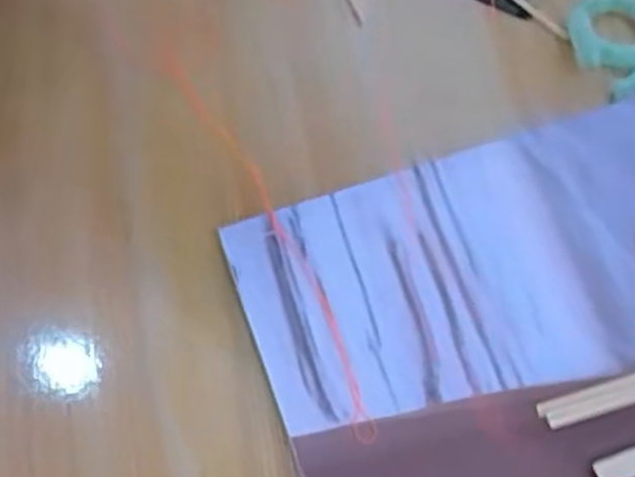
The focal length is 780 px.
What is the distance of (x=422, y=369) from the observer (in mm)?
227

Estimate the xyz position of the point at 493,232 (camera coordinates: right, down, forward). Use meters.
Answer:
(0.054, -0.001, 0.245)

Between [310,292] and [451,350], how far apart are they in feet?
0.148

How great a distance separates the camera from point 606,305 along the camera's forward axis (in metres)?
0.236

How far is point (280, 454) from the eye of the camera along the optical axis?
217 mm

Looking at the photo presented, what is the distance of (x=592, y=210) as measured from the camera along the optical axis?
250mm

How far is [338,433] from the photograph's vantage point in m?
0.217

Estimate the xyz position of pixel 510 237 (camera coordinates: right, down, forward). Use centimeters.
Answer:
(5.9, 0.1, 24.5)

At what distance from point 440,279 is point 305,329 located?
0.144ft

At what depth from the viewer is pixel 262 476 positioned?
21.5 centimetres

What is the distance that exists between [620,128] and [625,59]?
0.099ft

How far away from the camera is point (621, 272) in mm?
241

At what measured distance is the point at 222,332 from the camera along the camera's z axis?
239mm

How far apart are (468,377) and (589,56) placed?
12.4 centimetres

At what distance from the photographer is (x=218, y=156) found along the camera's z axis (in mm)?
267

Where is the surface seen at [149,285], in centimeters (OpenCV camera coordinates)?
(-5.4, 1.5, 24.9)
